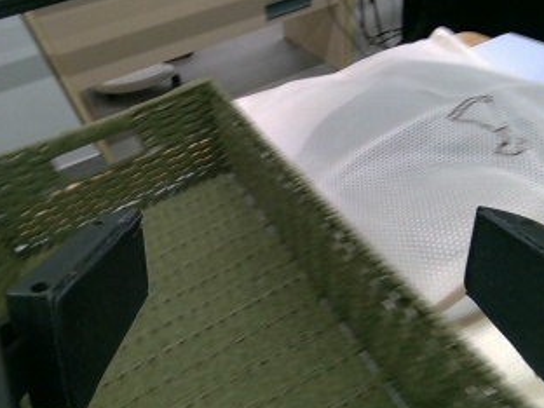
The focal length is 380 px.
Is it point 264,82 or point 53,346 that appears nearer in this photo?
point 53,346

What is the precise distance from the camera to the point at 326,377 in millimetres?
277

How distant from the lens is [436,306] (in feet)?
0.874

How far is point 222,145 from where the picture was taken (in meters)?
0.429

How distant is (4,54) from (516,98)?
1342mm

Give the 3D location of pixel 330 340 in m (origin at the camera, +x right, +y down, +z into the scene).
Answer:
(0.045, 0.107, 0.295)

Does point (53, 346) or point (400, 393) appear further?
point (400, 393)

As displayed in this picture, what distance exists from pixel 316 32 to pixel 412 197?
172.1cm

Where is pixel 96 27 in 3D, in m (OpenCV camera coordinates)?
(-0.588, -0.593, 1.250)

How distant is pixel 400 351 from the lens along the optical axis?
23.6 cm

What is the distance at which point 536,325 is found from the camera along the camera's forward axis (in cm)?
7.7

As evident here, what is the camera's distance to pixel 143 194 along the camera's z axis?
42.2 centimetres

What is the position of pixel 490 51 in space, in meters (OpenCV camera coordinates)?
(0.338, -0.236, 0.587)

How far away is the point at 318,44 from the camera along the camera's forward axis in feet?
6.131

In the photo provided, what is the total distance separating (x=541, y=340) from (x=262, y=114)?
46.4cm

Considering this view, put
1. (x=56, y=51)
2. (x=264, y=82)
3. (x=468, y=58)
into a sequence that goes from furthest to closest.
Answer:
(x=264, y=82), (x=56, y=51), (x=468, y=58)

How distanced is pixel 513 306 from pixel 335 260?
0.593 ft

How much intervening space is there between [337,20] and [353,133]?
1455 millimetres

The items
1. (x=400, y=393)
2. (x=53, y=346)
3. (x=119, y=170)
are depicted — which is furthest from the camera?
(x=119, y=170)

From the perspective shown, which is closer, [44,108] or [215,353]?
[215,353]

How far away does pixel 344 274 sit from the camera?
0.850 ft

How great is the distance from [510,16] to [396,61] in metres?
1.155

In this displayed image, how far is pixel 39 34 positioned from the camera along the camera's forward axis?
45.78 inches
